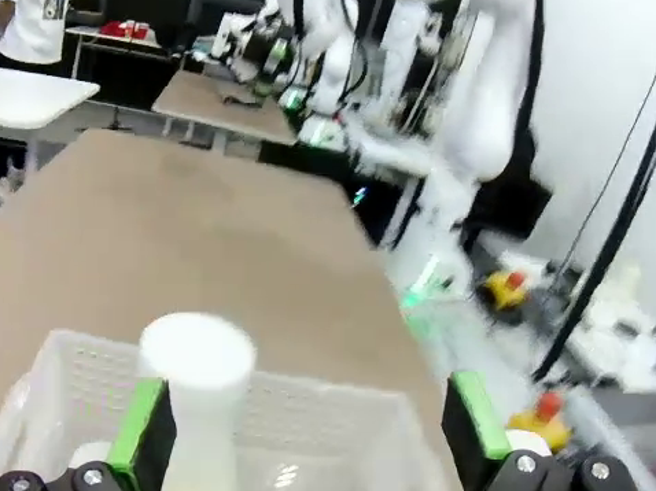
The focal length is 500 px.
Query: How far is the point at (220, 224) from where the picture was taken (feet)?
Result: Roughly 2.5 ft
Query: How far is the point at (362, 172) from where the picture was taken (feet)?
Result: Roughly 9.9 ft
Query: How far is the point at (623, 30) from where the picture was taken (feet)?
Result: Roughly 9.2 ft
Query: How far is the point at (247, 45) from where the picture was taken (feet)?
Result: Roughly 2.8 ft
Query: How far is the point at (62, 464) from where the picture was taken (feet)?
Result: Roughly 1.0 ft
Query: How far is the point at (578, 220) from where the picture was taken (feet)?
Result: Roughly 10.1 ft
